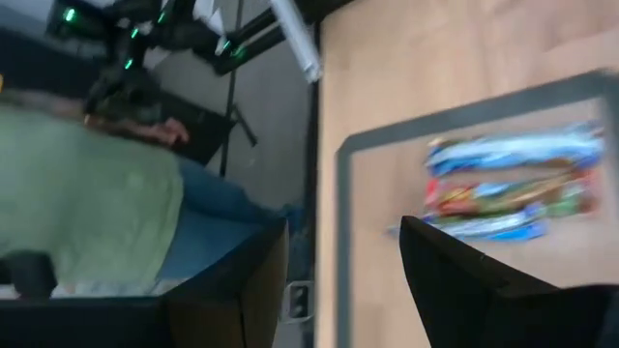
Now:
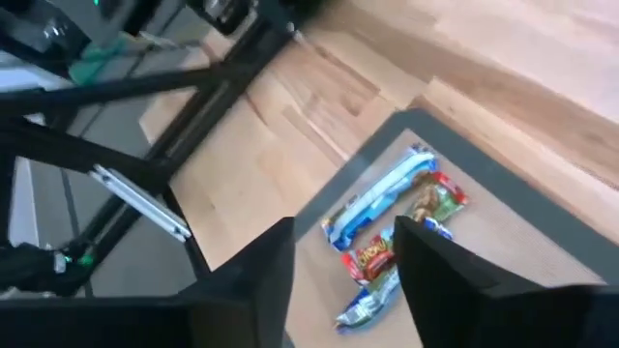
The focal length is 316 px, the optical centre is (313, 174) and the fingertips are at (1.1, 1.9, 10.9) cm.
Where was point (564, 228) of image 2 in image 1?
out of view
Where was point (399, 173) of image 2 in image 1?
[545, 144]
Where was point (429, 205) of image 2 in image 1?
[548, 194]
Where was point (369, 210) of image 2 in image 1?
[485, 158]
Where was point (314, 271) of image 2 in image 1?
[398, 175]
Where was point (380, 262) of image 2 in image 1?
[459, 209]
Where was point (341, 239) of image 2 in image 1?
[438, 166]
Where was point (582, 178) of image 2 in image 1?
out of view
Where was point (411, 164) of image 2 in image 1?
[563, 143]
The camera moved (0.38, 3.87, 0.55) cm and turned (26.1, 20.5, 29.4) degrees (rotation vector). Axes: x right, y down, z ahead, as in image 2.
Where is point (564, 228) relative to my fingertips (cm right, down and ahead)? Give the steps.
Same point in image 1: out of view, so can't triangulate
Depth by eye ≈ 25.1 cm
Right of the camera ≈ 20.2 cm
Down from the camera ≈ 4.3 cm
Offset = (right, down, depth) − fingertips = (20.2, 4.3, 25.1) − (1.1, 1.9, 10.9) = (19.1, 2.4, 14.2) cm
Between the fingers? no
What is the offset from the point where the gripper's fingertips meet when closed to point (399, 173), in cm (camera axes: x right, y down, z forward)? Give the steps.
Same point in image 1: (545, 144)
Lens distortion: small
Corrected for the turn = (545, 144) rotated by (-26.1, -20.5, -29.4) degrees = (402, 212)
Shift in y = 212 − 173 = 39 px
Pixels from centre = 212 − 174 = 38 px
Depth = (focal length × move down − pixels from centre × move ahead) / shift = (316 × 3.87 − 38 × 0.55) / 39 = (1222.92 − 20.9) / 39 = 1202.02 / 39 = 30.8 cm
Right of the camera = (x − centre x) × depth / focal length = (399 − 313) × 30.8 / 316 = 8.4 cm
Down from the camera = (y − centre y) × depth / focal length = (173 − 174) × 30.8 / 316 = -0.1 cm
Offset = (right, down, depth) − fingertips = (8.4, -0.1, 30.8) − (1.1, 1.9, 10.9) = (7.3, -2.0, 19.9) cm
Between the fingers? no
